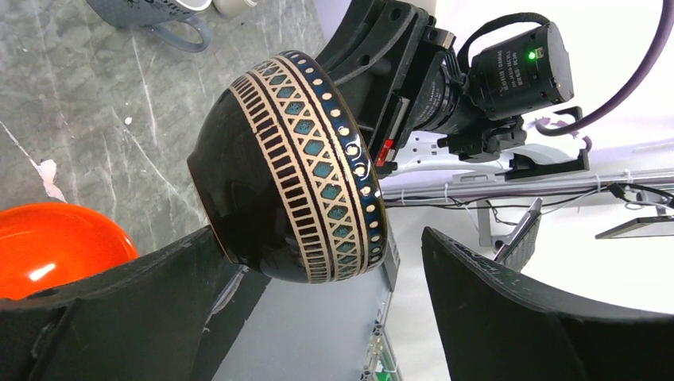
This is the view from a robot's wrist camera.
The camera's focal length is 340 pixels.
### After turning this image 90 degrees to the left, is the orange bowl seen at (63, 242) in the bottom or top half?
Bottom.

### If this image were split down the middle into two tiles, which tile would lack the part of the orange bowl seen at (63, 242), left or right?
Right.

